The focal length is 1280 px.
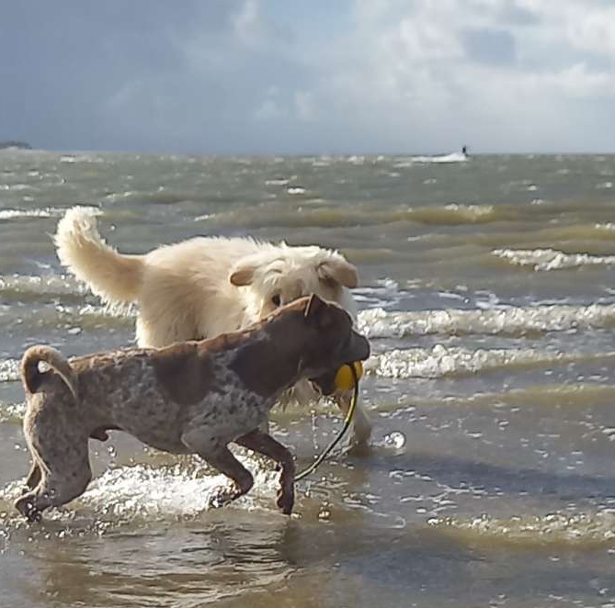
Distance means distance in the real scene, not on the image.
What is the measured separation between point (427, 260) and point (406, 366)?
297 inches

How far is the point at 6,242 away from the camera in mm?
19693

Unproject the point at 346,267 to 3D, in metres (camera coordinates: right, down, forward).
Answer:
(0.21, -0.20, 7.06)

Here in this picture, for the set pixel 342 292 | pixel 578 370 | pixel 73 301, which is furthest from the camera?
pixel 73 301

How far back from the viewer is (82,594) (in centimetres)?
494

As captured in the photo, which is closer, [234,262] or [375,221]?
[234,262]

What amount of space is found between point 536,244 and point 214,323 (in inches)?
480

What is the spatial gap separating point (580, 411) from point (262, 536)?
2.99 meters

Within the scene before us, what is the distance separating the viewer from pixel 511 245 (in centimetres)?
1904

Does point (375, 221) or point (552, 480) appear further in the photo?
point (375, 221)

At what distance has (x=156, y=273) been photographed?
8.01m

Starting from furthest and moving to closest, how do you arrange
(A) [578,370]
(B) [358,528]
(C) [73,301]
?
1. (C) [73,301]
2. (A) [578,370]
3. (B) [358,528]

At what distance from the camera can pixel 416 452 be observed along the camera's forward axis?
23.4 ft

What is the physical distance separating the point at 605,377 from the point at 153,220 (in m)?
17.4

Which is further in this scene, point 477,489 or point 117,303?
point 117,303

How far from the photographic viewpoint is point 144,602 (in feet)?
15.9

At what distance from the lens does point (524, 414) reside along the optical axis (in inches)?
311

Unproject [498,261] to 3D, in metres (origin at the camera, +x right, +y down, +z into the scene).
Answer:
(2.42, -0.54, 16.15)

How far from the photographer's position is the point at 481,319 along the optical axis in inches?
448

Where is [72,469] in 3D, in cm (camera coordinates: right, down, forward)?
(-103, 73, 566)

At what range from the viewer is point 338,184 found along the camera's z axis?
40.7 metres

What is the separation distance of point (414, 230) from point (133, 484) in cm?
1645

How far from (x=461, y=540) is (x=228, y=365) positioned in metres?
1.28
